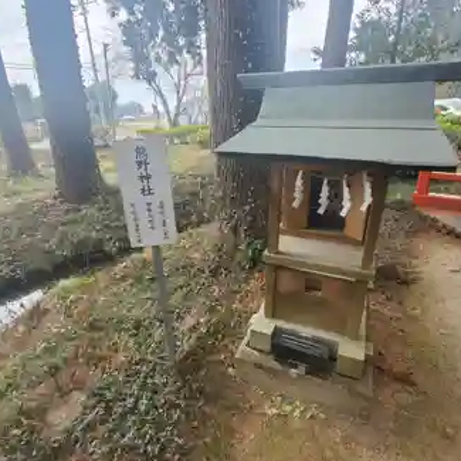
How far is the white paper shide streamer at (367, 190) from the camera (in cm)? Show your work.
Edges: (366, 172), (363, 212)
Actual size: about 20.5 cm
Apparent size = sqrt((366 - 363)^2 + (212 - 172)^2) = 40 px
Focal length: about 340 px
Depth = focal length * actual size / apparent size = 340 * 20.5 / 40 = 174.2 cm
